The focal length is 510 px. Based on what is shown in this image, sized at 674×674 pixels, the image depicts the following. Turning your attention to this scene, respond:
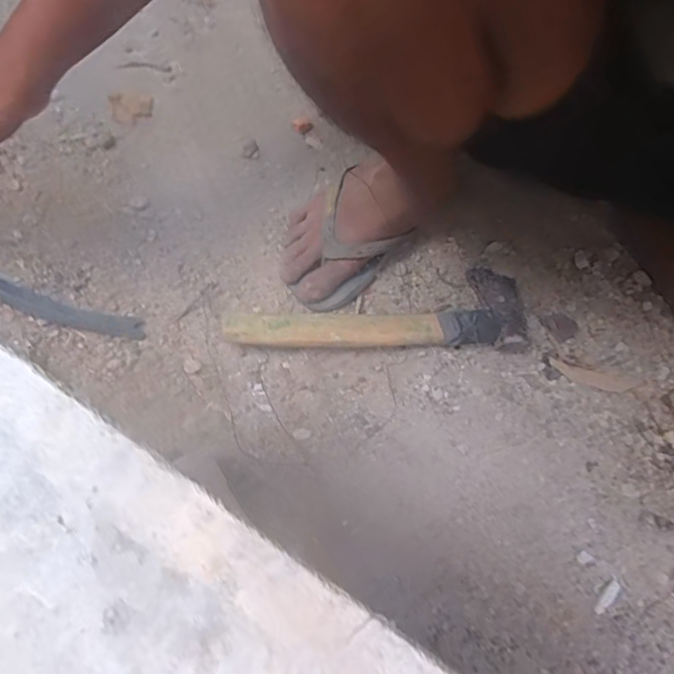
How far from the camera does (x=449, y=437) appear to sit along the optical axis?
0.52 m

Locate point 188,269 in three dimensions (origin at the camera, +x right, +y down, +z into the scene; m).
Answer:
(-0.162, -0.074, 0.556)

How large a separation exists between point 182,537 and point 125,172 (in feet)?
1.61

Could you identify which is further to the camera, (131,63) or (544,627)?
(131,63)

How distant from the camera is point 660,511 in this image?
530 millimetres

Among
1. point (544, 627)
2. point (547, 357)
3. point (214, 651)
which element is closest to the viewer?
point (214, 651)

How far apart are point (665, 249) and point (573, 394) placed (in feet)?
0.71

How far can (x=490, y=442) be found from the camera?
0.52 metres

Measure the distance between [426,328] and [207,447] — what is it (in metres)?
0.25

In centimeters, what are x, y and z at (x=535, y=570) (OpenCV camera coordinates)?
(19.6, 23.0, 50.1)

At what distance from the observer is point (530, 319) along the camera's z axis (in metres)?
0.56

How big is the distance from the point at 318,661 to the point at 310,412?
32.2cm

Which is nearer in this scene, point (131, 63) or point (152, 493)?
point (152, 493)

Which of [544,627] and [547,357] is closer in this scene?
[544,627]

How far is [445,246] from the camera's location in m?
0.57

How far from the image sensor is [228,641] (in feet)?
0.68

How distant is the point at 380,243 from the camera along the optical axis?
523 mm

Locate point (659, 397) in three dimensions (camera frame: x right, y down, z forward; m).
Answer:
(0.355, 0.066, 0.559)

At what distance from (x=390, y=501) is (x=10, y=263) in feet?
1.53

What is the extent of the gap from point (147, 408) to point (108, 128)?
0.33m

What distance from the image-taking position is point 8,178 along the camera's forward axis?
572 millimetres

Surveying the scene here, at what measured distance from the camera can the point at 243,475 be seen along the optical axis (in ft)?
1.65

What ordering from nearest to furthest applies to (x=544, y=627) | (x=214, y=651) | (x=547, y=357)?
(x=214, y=651), (x=544, y=627), (x=547, y=357)
